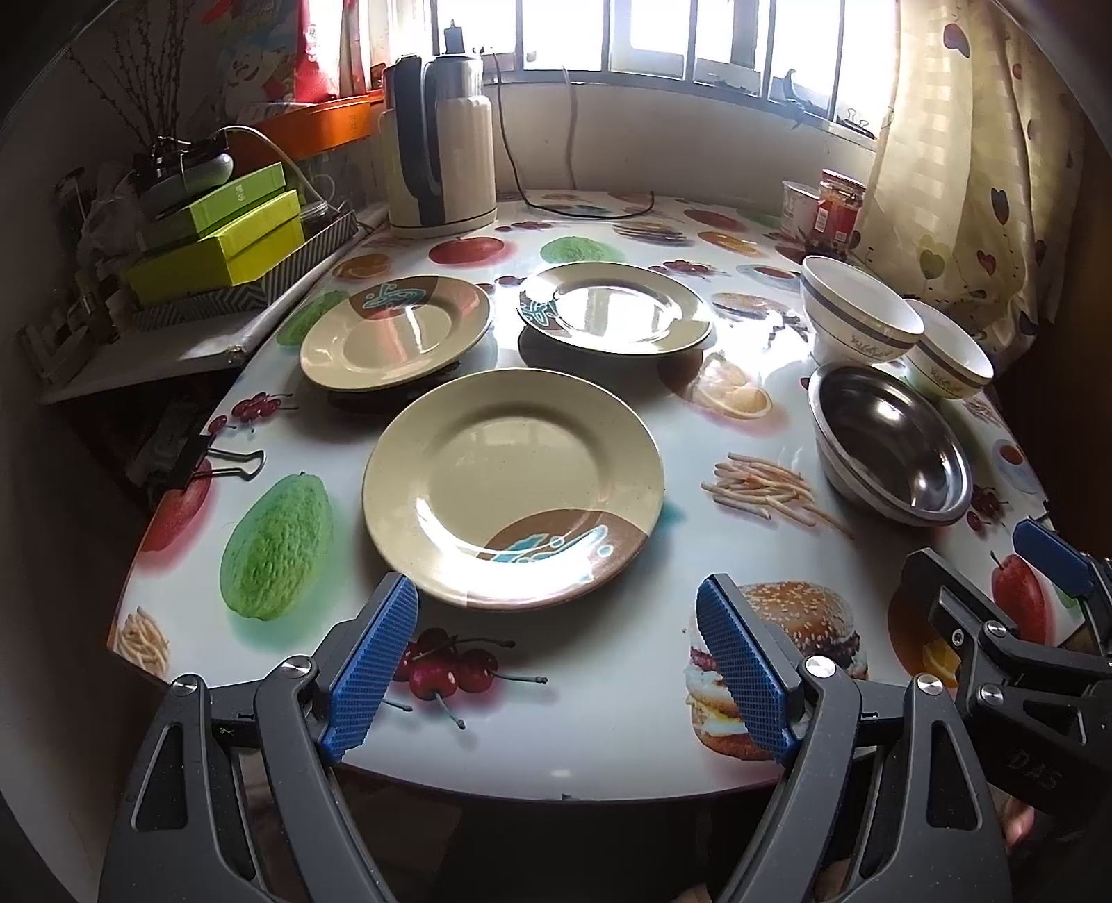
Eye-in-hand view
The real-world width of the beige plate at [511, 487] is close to 15cm.
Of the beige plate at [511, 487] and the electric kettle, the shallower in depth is the beige plate.
